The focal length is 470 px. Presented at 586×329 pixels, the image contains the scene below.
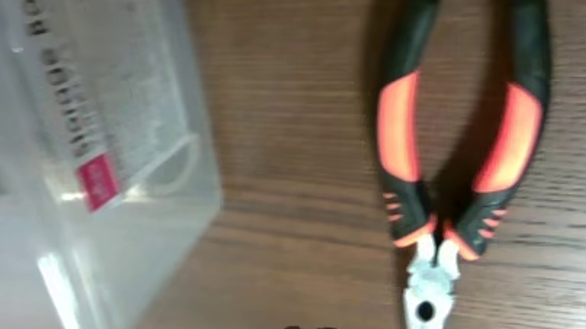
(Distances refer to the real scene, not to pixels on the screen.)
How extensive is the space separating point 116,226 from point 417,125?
0.11m

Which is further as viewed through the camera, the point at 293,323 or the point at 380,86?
the point at 293,323

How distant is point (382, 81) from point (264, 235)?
3.70 inches

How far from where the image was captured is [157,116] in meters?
0.16

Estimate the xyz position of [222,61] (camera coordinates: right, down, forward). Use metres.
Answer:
(-0.027, -0.040, 0.185)

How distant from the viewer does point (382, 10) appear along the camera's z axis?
0.520ft

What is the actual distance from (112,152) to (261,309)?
130 mm

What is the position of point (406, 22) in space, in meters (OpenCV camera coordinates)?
(0.035, -0.044, 0.145)

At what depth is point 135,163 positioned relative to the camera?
5.67 inches

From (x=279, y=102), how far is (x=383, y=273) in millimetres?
86

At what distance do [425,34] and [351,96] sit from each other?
0.04 meters

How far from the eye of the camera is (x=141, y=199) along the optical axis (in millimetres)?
147

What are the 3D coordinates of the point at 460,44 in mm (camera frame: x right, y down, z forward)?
(55, -40, 155)

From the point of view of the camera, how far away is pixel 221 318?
9.66 inches

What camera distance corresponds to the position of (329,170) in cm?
18.9

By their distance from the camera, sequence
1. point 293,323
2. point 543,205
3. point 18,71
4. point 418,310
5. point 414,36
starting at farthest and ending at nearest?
point 293,323, point 418,310, point 543,205, point 414,36, point 18,71

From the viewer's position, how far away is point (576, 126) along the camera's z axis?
153mm

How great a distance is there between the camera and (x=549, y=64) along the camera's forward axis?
0.14m

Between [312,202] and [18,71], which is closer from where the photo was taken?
[18,71]

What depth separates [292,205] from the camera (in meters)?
0.20

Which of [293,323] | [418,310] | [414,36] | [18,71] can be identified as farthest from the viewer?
[293,323]

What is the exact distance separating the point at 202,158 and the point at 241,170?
0.061 ft
